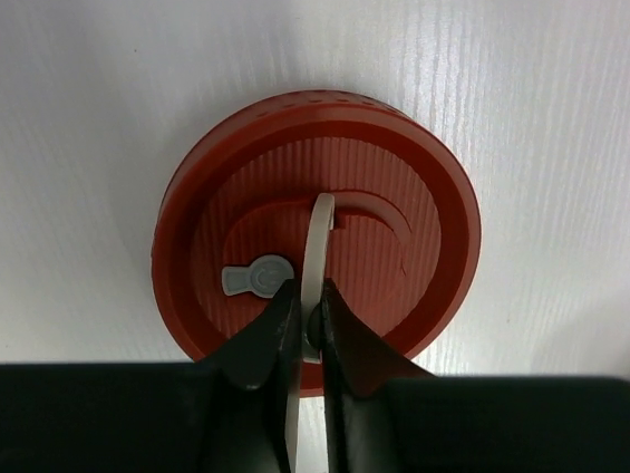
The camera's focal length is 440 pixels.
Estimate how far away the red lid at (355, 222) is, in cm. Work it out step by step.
Real size ≈ 10.5 cm
Edge pixels: (157, 226), (479, 221)
Size in the image = sqrt((479 - 157)^2 + (226 - 221)^2) = 322 px
Distance = focal length * real size / size in the image = 440 * 10.5 / 322 = 14.3 cm
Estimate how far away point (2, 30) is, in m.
0.117
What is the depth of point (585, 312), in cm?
20.7
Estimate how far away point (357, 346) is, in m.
0.088
